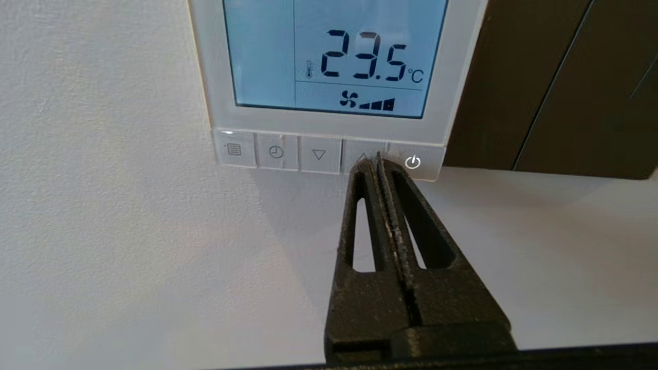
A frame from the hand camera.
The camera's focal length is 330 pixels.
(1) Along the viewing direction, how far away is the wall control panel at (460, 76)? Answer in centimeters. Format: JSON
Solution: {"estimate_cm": 10.3}
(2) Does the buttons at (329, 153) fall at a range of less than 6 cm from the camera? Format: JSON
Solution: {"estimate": false}
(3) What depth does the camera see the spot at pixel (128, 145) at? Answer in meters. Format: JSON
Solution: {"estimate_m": 0.151}
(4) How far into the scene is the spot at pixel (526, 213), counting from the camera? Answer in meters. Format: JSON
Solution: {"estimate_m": 0.166}
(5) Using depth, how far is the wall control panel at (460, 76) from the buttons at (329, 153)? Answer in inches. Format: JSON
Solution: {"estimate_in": 2.0}
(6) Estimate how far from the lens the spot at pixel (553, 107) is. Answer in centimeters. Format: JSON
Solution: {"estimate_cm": 13.1}
